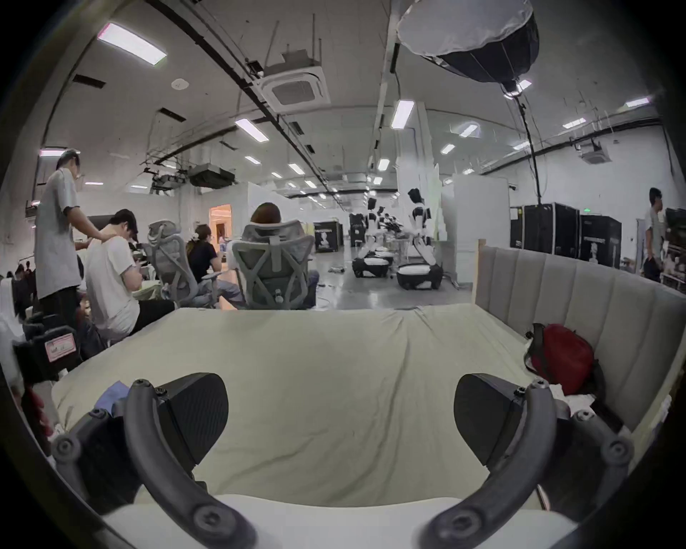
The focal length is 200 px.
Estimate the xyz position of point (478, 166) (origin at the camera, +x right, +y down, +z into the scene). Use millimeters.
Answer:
(5620, -4510, 6424)

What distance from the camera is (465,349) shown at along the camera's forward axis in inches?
24.91

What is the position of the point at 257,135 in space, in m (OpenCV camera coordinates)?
(-2.009, -3.247, 3.750)

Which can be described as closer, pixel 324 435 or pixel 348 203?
pixel 324 435

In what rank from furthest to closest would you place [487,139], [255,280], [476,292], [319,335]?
[487,139] > [255,280] > [476,292] > [319,335]

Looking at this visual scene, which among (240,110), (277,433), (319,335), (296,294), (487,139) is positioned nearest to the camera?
(277,433)

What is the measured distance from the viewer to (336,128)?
19.794 ft

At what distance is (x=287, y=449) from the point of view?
0.32 meters

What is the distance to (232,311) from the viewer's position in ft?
3.73

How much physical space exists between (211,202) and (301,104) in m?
5.88

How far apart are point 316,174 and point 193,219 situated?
17.054 ft

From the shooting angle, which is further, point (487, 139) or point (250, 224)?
point (487, 139)

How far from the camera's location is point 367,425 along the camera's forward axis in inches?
15.24

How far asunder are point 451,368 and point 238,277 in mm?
1549

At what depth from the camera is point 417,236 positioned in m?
2.82

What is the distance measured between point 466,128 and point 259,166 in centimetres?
819.3

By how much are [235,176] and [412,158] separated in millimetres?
6572

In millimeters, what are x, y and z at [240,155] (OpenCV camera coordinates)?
(-4264, -4952, 6794)

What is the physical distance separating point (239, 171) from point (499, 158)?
1056.5cm

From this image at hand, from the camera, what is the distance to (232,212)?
21.601ft

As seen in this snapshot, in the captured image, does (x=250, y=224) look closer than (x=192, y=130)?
Yes

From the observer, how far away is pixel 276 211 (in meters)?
1.16

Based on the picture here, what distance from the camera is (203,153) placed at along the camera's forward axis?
5.60 metres
